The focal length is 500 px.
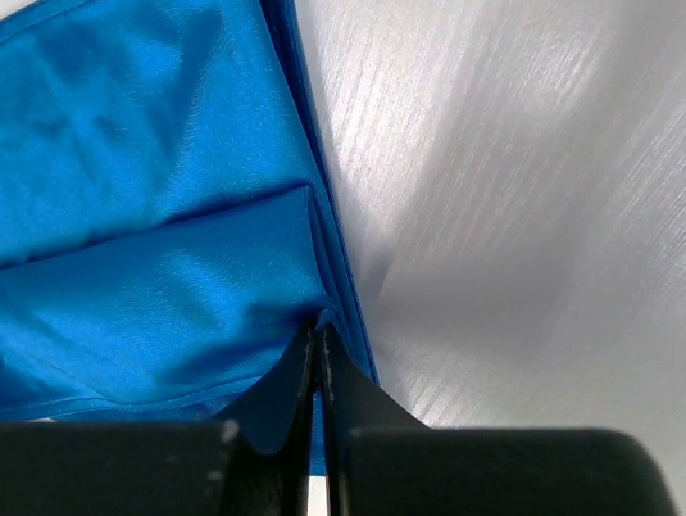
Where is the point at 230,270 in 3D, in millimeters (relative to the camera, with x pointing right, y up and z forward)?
(-34, -4, 151)

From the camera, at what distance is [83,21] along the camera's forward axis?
6.16 inches

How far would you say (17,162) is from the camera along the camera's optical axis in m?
0.200

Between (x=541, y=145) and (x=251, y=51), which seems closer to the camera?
(x=541, y=145)

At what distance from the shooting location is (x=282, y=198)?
0.142 metres

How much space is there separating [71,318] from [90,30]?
0.343ft

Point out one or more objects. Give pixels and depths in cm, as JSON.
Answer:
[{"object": "napkin", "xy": [131, 173], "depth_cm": 17.1}]

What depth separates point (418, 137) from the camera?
11.9cm

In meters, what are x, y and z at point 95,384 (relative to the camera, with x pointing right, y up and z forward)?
(-0.103, -0.053, 0.203)

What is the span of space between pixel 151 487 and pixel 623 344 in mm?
111

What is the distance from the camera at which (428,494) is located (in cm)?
3.1

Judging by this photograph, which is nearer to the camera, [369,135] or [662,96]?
[662,96]

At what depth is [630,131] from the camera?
99 millimetres

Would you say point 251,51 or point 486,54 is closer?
point 486,54

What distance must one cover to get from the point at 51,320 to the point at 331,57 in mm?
156

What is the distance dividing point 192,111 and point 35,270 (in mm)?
111

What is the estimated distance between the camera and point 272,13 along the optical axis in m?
0.126

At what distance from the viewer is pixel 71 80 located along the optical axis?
16.9 cm
